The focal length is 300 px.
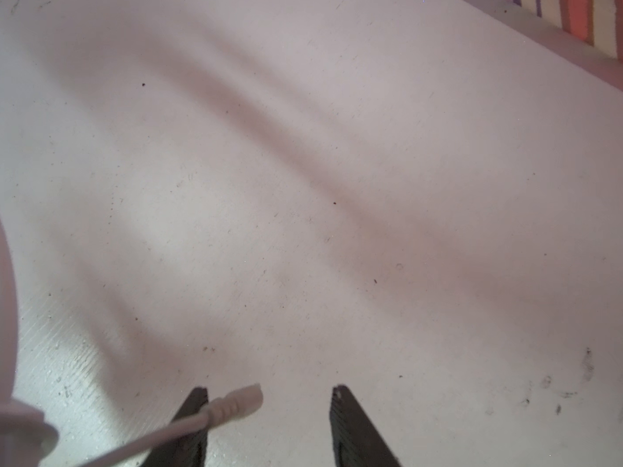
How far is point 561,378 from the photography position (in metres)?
0.198

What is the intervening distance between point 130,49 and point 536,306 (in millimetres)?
342

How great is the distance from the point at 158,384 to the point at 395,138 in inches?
8.99

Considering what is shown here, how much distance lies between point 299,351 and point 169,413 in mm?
95

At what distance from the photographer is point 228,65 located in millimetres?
225

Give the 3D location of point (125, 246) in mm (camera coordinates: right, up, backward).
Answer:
(-138, -9, -201)

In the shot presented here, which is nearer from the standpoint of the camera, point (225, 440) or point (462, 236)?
point (225, 440)

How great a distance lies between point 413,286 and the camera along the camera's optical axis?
0.667ft

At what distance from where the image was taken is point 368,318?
0.653 ft

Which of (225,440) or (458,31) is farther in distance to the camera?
(458,31)

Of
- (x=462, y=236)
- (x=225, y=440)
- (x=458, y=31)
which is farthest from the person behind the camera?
(x=458, y=31)

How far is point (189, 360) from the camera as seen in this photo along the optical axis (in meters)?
0.191

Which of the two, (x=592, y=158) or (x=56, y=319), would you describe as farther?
(x=592, y=158)

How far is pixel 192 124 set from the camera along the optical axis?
21.7 cm

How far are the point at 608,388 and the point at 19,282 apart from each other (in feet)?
1.289

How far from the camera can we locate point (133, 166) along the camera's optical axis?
210 mm

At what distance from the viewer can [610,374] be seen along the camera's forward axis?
0.199 meters

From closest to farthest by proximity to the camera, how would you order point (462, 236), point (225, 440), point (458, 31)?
point (225, 440) → point (462, 236) → point (458, 31)

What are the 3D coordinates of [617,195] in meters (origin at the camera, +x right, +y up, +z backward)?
(0.189, 0.022, -0.217)

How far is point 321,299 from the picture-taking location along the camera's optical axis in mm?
200

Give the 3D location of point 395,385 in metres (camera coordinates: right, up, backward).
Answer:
(0.051, -0.089, -0.193)

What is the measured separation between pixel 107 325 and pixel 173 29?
0.733 feet

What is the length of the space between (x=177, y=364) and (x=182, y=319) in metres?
0.028
